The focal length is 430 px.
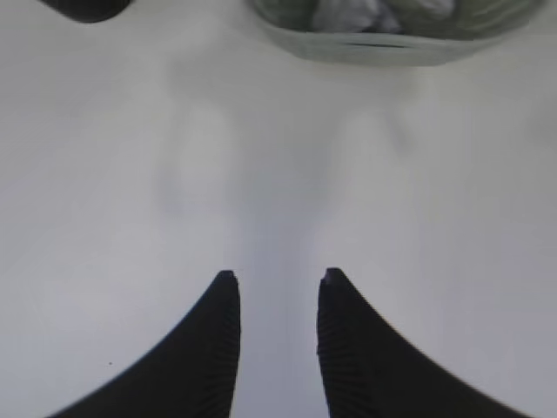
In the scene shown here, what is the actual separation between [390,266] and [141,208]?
7.10 inches

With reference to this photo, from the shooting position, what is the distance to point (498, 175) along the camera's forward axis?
276 mm

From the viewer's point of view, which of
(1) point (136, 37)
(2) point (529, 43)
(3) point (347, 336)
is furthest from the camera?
(1) point (136, 37)

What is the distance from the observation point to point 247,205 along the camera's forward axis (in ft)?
0.984

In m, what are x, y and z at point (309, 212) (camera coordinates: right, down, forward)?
(0.020, 0.014, 0.294)

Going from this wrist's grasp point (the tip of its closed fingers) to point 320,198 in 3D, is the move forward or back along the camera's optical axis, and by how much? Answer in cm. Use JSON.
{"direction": "forward", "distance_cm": 17.2}

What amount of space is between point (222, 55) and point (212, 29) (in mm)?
19

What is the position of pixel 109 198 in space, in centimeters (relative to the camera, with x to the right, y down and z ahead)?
(-12.5, 0.4, 31.4)

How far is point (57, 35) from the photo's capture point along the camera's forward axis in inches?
12.35

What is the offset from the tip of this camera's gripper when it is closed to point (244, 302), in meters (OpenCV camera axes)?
(-0.024, 0.053, 0.182)

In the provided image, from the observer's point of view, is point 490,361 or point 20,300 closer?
point 490,361

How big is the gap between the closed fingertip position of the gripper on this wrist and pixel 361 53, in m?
0.158

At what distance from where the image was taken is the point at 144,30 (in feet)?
1.000

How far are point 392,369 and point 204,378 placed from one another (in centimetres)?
3.1

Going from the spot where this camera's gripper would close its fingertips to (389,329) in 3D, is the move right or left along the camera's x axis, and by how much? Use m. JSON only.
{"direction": "right", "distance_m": 0.023}

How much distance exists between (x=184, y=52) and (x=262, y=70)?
57mm

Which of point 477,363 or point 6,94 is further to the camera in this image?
point 6,94

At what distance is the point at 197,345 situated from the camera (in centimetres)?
8.0

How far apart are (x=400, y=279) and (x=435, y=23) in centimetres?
16.4

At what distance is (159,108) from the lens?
306mm

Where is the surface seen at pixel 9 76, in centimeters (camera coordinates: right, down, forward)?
(-20.2, -8.7, 32.0)

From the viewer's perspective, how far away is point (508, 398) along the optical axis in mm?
281

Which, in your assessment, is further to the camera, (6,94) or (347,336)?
(6,94)

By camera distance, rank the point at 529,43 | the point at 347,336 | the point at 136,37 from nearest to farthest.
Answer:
the point at 347,336
the point at 529,43
the point at 136,37

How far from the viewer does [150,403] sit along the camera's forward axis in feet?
0.203

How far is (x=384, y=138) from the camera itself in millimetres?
286

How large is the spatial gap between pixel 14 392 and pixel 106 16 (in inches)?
11.49
